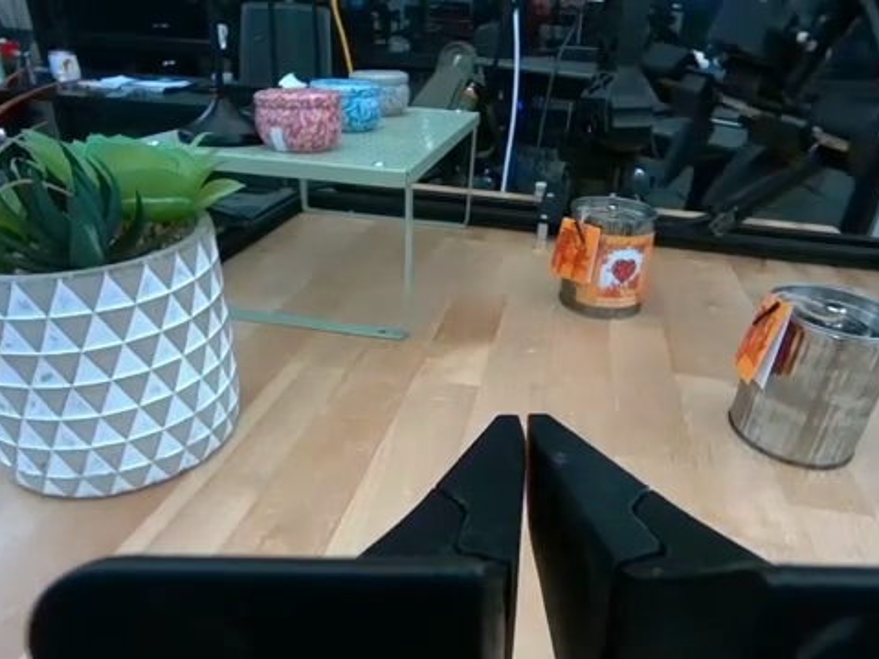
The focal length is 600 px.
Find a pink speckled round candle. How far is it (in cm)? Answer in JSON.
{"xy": [298, 112], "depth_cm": 41.5}
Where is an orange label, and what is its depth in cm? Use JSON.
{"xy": [758, 349], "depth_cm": 35.3}
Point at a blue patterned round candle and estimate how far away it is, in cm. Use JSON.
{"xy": [358, 90], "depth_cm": 51.1}
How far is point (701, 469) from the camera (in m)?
0.346
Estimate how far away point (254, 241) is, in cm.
65.9
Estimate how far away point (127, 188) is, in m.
0.265
